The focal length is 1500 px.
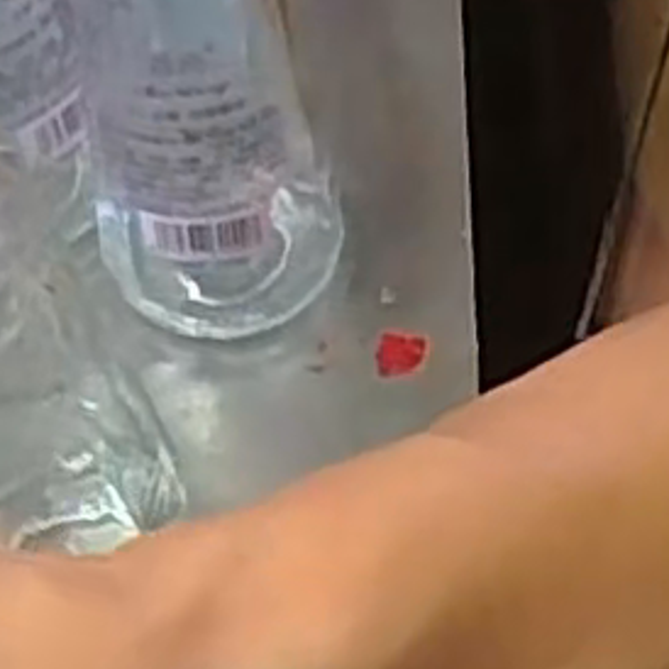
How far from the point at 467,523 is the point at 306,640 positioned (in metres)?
0.043

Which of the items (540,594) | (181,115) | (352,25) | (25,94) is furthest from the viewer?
(352,25)

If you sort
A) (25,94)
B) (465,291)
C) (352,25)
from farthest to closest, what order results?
(352,25) > (465,291) > (25,94)

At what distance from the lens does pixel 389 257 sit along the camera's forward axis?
1.447 ft

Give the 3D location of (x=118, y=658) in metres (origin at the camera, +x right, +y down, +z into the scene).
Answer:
(-0.028, 0.041, 0.196)

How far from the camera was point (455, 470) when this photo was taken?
0.252m

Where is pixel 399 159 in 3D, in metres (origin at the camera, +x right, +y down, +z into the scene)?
(0.020, -0.053, 0.458)

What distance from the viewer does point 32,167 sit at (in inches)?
16.06

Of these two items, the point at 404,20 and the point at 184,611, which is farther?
the point at 404,20

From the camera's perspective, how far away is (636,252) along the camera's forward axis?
68.8 cm

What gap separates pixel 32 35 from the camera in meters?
0.379

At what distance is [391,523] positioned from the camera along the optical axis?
0.784 feet

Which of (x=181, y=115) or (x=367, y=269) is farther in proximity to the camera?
(x=367, y=269)

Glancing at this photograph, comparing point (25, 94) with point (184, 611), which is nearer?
point (184, 611)

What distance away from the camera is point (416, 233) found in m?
0.446

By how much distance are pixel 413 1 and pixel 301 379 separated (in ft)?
0.496

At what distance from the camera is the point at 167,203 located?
37.5cm

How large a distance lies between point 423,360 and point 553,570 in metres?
0.178

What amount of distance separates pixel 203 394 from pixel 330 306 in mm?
44

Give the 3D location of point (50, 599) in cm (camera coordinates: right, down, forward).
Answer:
(-3.7, 3.4, 19.8)

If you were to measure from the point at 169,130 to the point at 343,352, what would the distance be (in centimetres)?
9.6

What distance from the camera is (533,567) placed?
246 millimetres
